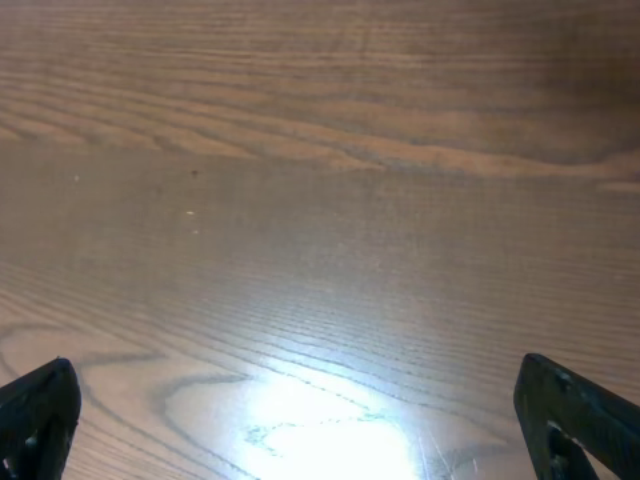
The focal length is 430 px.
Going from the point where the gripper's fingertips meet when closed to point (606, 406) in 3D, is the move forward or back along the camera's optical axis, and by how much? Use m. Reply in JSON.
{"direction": "back", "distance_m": 0.021}

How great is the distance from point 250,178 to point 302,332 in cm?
13.3

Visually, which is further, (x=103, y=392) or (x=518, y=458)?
(x=103, y=392)

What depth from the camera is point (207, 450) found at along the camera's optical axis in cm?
35.9

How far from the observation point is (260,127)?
357 mm

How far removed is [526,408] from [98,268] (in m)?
0.392

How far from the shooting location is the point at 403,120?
1.076 feet

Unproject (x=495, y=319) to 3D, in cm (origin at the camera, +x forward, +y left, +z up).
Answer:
(30.7, -12.0, -5.5)

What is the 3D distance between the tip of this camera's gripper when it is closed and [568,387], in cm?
5.4

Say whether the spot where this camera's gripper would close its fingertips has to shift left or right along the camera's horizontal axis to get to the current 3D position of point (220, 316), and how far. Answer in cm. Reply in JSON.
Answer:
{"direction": "left", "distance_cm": 7.7}

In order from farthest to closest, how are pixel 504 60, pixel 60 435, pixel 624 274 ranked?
pixel 504 60 → pixel 624 274 → pixel 60 435

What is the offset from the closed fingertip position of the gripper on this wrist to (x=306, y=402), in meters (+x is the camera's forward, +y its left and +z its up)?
(0.244, 0.004, -0.092)

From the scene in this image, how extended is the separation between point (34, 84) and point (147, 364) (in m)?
0.312

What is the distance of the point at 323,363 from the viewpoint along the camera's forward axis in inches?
13.24

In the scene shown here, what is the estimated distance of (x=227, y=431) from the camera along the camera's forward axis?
13.96 inches

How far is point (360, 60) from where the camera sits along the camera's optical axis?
1.108 ft

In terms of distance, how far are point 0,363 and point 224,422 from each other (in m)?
0.261

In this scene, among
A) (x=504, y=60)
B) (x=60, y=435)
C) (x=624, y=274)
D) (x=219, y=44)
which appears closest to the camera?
(x=60, y=435)

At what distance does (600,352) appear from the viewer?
290 millimetres

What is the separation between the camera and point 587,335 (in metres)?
0.292

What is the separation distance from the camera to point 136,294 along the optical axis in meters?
0.382

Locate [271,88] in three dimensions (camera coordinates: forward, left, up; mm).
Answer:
(356, 41, 126)

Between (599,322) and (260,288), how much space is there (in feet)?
0.778

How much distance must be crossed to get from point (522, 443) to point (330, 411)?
0.435 feet

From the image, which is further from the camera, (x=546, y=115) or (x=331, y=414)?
(x=331, y=414)

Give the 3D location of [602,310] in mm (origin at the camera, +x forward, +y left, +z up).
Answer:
(291, -181, -45)

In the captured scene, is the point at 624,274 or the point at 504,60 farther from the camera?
the point at 504,60
